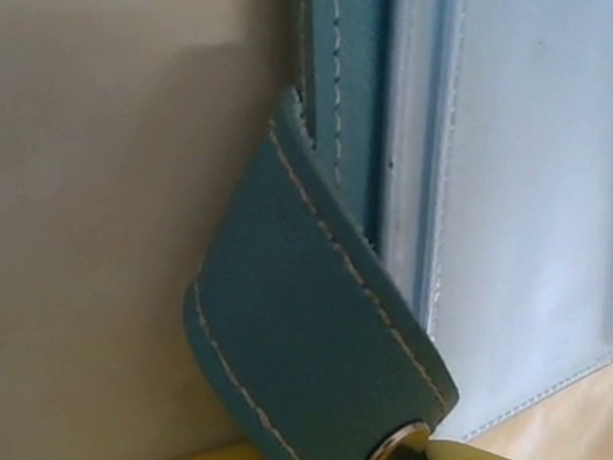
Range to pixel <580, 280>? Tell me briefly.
111 millimeters from the camera.
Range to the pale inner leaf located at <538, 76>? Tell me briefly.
85 millimeters from the camera.
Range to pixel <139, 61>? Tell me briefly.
65 millimeters from the camera.
